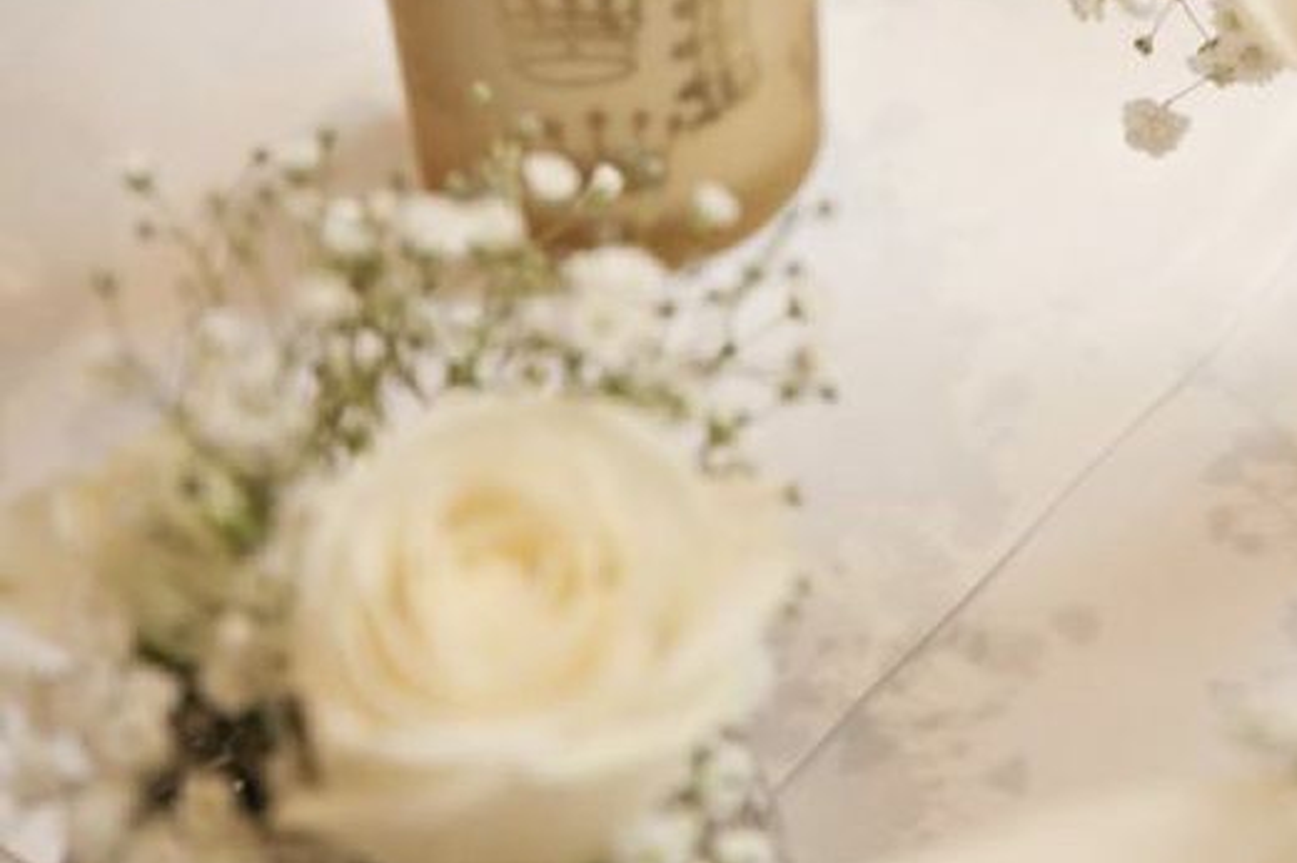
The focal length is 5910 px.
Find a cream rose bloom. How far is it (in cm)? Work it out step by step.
Position in the image: (520, 637)
Opposite edges: (330, 846), (689, 460)
Apparent size = sqrt((689 - 330)^2 + (846 - 460)^2) = 527 px
Actual size ≈ 6.4 cm
Depth = focal length * actual size / apparent size = 5910 * 6.4 / 527 = 71.8 cm
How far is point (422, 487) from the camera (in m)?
0.73
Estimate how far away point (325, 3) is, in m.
0.97
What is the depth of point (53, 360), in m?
0.91
